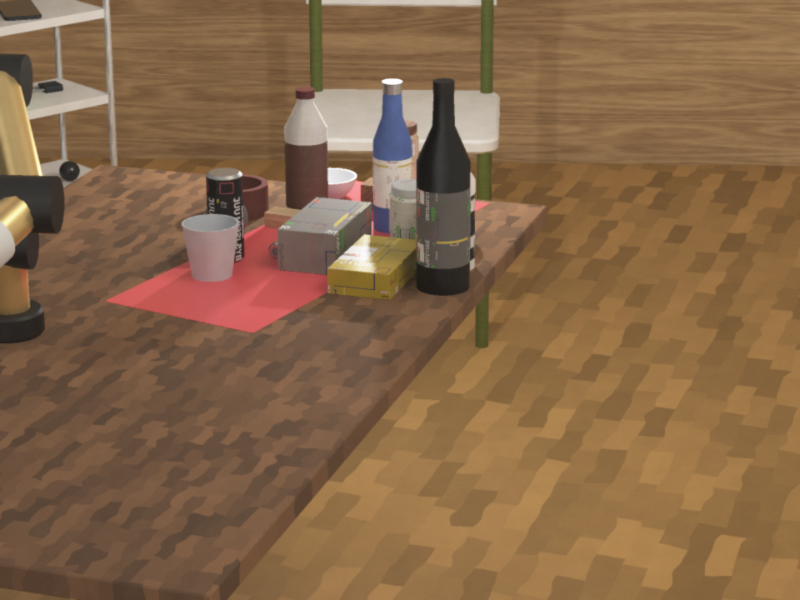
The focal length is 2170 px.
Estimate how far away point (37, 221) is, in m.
2.539
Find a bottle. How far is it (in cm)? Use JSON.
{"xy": [442, 202], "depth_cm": 300.7}
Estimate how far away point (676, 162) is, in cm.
592.4
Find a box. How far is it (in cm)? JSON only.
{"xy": [322, 234], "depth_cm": 311.7}
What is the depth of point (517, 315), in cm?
481.6
